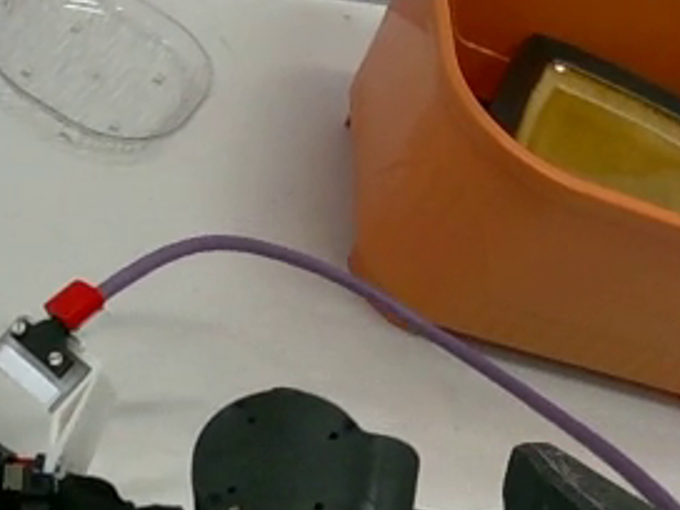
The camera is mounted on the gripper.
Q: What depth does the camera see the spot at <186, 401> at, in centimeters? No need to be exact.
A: That's 52 cm.
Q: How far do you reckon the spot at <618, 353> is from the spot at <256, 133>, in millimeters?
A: approx 280 mm
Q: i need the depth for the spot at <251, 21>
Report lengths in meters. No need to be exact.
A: Looks like 0.76 m.
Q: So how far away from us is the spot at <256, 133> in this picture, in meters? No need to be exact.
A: The spot at <256, 133> sits about 0.68 m away.
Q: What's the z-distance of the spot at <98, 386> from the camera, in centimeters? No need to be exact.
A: I'd estimate 38 cm.
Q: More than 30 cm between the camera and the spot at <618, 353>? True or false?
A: True.
